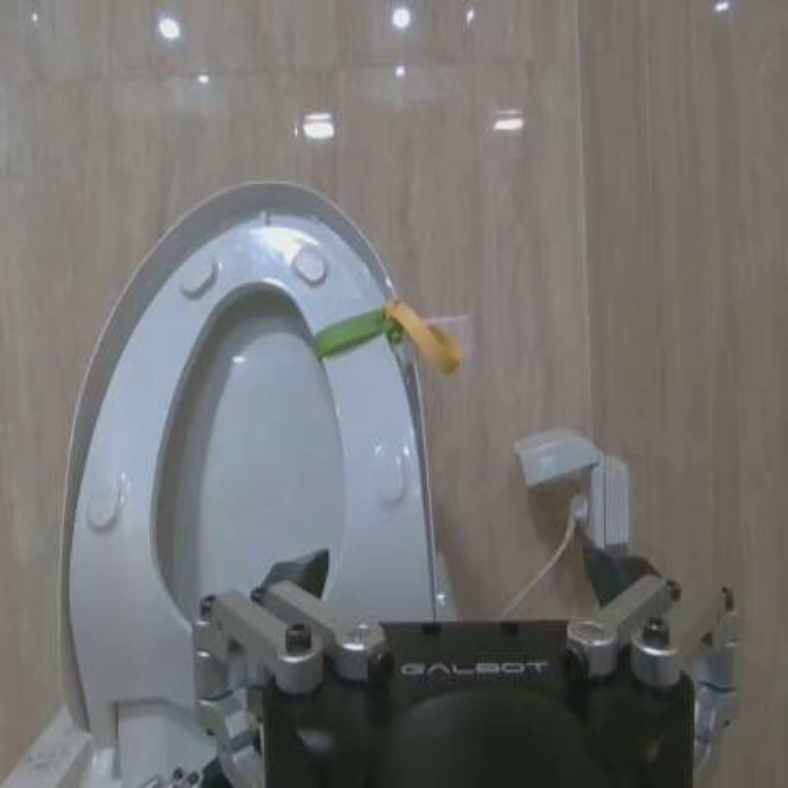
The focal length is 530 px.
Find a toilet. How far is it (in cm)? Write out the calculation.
Pixel: (230, 452)
Edge pixels: (66, 497), (426, 464)
Size in pixels = √((426 − 66)² + (497 − 464)²) = 362 px
True size ≈ 38.5 cm
Distance = focal length × true size / size in pixels = 530 × 38.5 / 362 = 56.4 cm
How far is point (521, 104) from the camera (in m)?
0.906
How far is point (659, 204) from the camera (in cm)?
64.2
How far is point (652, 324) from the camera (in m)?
0.674
